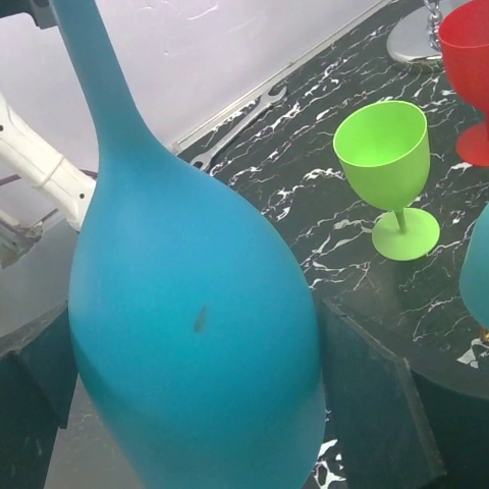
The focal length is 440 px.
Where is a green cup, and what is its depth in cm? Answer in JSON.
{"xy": [382, 134], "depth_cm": 44.2}
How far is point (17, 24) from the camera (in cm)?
69.6
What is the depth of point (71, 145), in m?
0.861
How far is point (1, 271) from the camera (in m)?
0.904
